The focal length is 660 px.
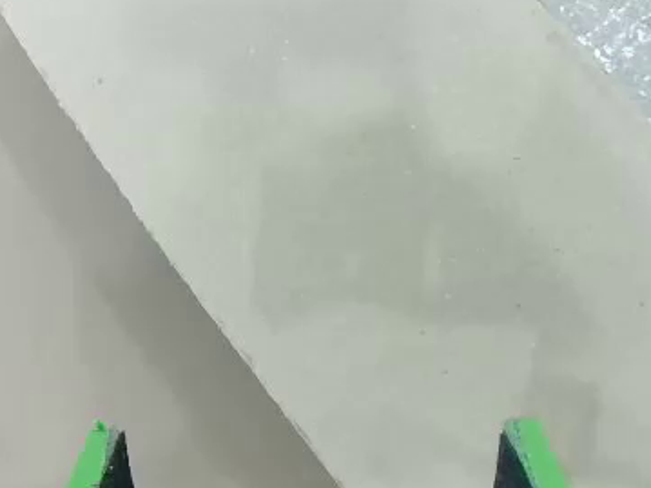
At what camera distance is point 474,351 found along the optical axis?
164 millimetres

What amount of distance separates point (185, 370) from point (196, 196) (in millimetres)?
84

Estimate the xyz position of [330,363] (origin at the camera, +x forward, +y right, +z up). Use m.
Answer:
(0.181, 0.002, -0.033)

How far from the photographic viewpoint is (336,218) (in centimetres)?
17.4

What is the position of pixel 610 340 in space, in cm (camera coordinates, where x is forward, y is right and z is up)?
(14.9, 6.9, -2.3)

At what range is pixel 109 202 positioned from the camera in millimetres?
255

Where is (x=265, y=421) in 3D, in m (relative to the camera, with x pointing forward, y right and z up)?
(0.240, -0.022, -0.067)

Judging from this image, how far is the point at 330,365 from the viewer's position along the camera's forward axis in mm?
181

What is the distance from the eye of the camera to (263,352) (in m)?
0.190

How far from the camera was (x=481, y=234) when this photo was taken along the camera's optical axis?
0.521 feet

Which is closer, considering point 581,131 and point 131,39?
point 581,131

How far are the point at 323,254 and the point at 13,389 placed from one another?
16.0 centimetres

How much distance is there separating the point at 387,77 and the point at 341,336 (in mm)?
70

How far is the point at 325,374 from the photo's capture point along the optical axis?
0.599ft

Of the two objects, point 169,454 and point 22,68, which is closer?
point 169,454

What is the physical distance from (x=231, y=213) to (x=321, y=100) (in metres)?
0.042

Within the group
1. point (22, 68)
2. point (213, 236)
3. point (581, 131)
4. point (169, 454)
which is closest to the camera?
point (581, 131)

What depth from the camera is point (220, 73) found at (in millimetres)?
182

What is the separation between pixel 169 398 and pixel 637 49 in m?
0.227

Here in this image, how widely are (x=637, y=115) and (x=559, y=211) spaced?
0.030 meters

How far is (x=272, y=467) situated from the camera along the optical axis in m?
0.237

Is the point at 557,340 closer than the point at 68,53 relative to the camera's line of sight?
Yes

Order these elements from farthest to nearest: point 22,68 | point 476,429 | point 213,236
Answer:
1. point 22,68
2. point 213,236
3. point 476,429
